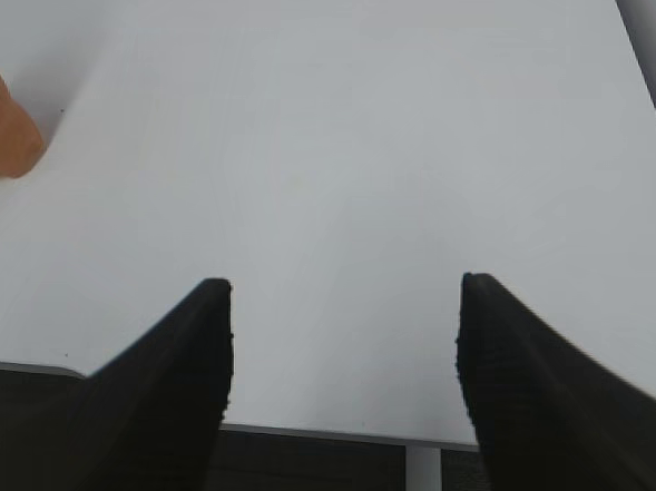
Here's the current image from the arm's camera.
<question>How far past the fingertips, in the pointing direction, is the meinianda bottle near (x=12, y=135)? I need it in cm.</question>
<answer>around 30cm</answer>
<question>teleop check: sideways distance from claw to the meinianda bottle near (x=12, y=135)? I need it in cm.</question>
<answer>left 24cm</answer>
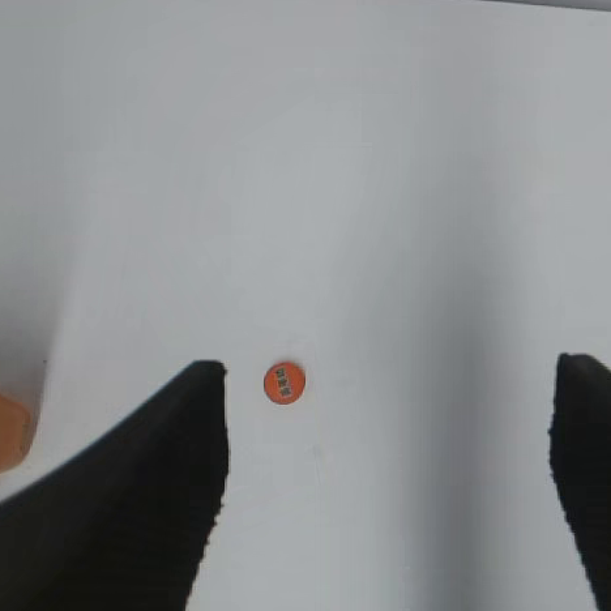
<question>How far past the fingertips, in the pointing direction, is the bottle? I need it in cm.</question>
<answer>around 24cm</answer>
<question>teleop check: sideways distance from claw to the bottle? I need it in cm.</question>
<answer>left 25cm</answer>
